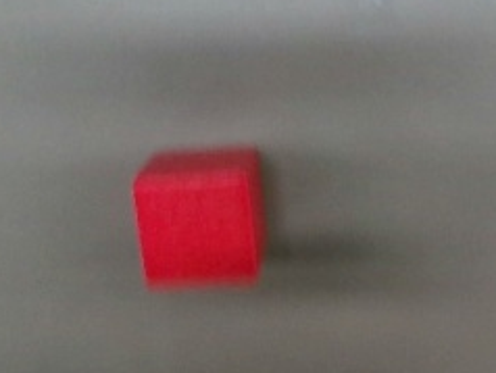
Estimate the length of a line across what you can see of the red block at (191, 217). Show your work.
Actual size ≈ 5.1 cm
Edge pixels: (137, 222), (260, 213)
Apparent size = sqrt((260 - 137)^2 + (222 - 213)^2) = 123 px
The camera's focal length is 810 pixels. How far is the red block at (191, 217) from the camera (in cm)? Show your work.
Distance from the camera = focal length * actual size / apparent size = 810 * 5.1 / 123 = 33.6 cm
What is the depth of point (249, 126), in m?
0.375
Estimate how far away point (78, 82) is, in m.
0.369
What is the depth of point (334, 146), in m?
0.377
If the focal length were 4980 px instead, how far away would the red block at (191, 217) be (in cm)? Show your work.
Distance from the camera = focal length * actual size / apparent size = 4980 * 5.1 / 123 = 206.5 cm
